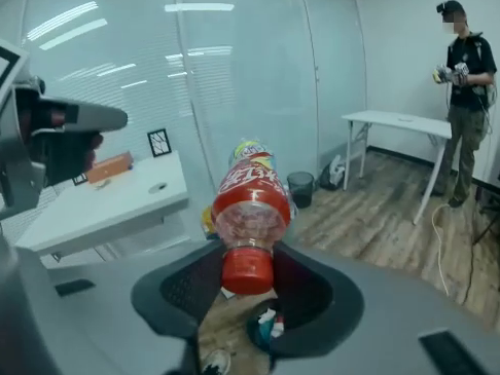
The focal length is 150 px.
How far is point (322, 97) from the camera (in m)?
1.338
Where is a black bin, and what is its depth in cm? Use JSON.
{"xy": [301, 182], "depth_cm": 136.8}
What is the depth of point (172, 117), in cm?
84.8
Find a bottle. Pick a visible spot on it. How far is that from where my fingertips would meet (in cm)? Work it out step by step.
Where the fingertips would meet: at (241, 239), depth: about 10.7 cm
Bottle: at (251, 205), depth: about 10.8 cm
Ahead = object depth - fingertip depth = 10.8 - 10.7 = 0.1 cm
Right of the fingertips: about 0.7 cm
Down from the fingertips: about -2.5 cm
Total distance = sqrt(ahead^2 + right^2 + down^2) = sqrt(0.1^2 + 0.7^2 + (-2.5)^2) = 2.6 cm
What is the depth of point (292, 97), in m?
1.190
